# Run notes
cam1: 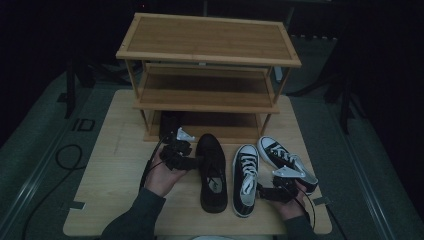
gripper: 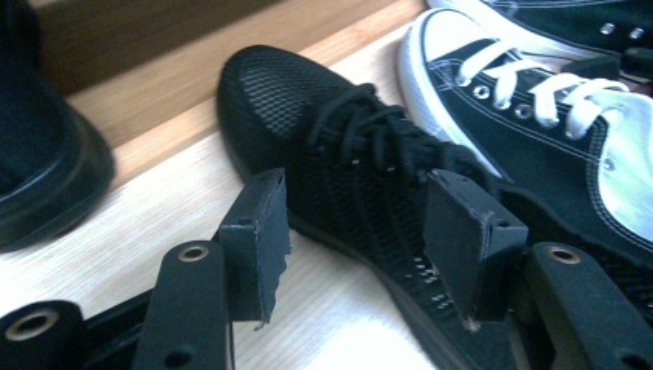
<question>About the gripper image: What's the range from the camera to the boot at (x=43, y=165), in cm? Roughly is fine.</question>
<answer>16 centimeters or so.</answer>
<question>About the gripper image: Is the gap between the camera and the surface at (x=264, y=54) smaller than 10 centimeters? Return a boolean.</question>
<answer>false</answer>
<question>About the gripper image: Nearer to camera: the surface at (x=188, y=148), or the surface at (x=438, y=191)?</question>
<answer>It looks like the surface at (x=438, y=191) is nearer.</answer>
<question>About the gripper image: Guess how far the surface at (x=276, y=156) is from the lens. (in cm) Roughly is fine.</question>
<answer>The surface at (x=276, y=156) sits about 19 centimeters away.</answer>
